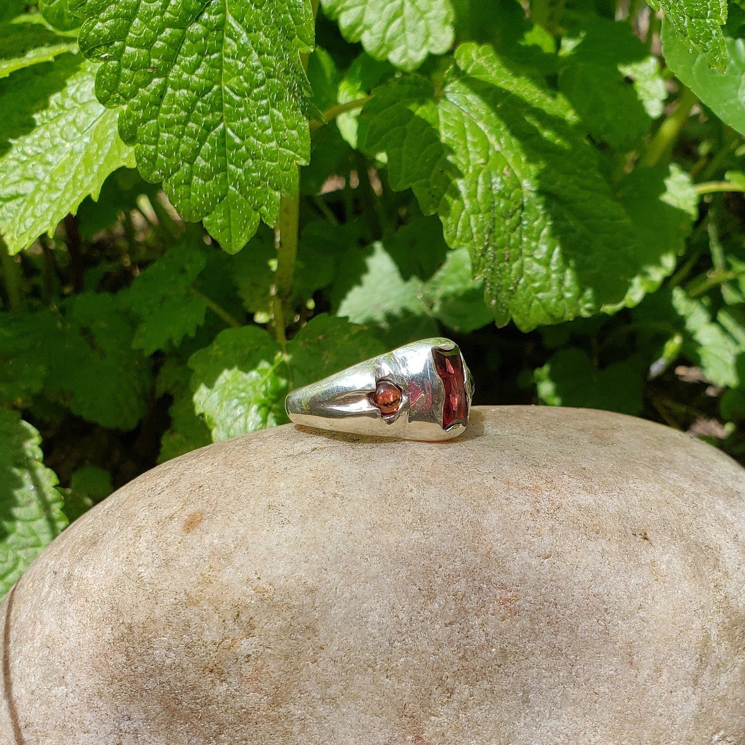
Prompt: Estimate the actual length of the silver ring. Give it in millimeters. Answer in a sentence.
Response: Measured end to end, the silver ring is approximately 23 millimetres.

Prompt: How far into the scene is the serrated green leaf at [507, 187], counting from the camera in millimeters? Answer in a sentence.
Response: Looking through the camera, the serrated green leaf at [507, 187] is about 155 millimetres away.

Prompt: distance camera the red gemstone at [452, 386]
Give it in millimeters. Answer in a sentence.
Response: The red gemstone at [452, 386] is at a depth of 143 millimetres.

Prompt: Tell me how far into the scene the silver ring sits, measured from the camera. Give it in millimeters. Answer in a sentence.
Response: The depth of the silver ring is 140 millimetres.

